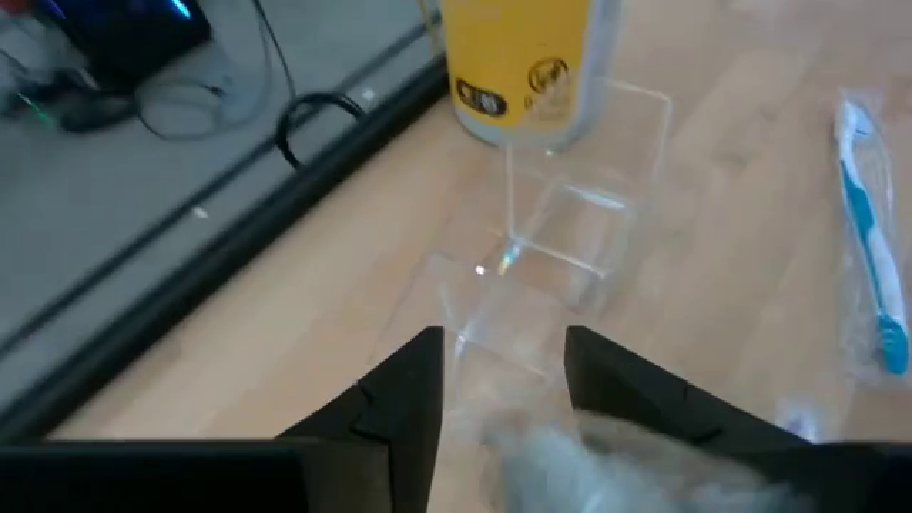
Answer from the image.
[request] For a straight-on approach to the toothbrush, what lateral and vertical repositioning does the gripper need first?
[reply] Adjust 24.4 cm right and 4.0 cm up.
